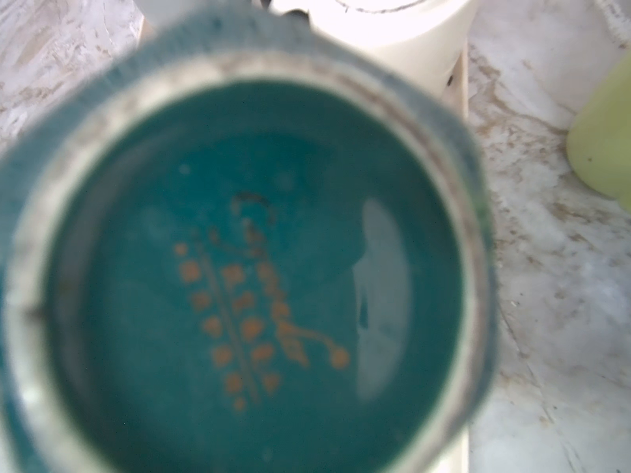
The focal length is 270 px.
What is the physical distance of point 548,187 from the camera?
173 mm

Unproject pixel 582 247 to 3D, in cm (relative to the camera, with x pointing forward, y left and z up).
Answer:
(16.5, -14.7, -0.6)

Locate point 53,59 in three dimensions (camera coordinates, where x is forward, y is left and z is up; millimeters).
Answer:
(269, 300, 189)

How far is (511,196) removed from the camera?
0.573ft

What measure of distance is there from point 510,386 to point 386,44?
0.580ft

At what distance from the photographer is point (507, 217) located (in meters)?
0.173

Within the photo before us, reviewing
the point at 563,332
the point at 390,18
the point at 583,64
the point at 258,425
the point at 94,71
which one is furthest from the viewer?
the point at 94,71

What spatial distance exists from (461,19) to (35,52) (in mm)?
439

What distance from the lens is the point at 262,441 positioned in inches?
2.52

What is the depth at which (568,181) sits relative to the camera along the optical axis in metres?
0.172

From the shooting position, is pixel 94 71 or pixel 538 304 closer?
pixel 538 304

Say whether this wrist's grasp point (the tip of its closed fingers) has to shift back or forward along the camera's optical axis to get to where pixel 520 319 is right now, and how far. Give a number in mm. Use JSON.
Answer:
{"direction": "forward", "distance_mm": 69}

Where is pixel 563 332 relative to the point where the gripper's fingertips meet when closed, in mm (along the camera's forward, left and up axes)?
(65, -143, 2)

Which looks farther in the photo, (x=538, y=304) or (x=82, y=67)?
(x=82, y=67)

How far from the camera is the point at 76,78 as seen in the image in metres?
0.257

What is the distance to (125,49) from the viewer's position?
0.826 feet

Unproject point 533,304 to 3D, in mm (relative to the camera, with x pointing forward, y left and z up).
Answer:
(164, -121, -35)

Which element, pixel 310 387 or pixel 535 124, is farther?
pixel 535 124

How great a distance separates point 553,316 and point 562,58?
0.487ft

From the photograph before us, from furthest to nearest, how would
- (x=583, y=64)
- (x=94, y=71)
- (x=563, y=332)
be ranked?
(x=94, y=71) > (x=583, y=64) > (x=563, y=332)

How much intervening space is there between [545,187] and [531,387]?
10.6 centimetres

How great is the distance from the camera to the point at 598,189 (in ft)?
0.539

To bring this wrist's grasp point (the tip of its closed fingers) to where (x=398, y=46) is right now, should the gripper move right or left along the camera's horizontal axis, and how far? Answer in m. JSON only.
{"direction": "right", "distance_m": 0.045}

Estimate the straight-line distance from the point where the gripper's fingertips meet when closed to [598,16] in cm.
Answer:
27.1

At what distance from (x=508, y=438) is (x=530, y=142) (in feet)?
0.523

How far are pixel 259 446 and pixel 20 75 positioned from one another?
45.7cm

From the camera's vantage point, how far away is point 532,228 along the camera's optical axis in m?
0.170
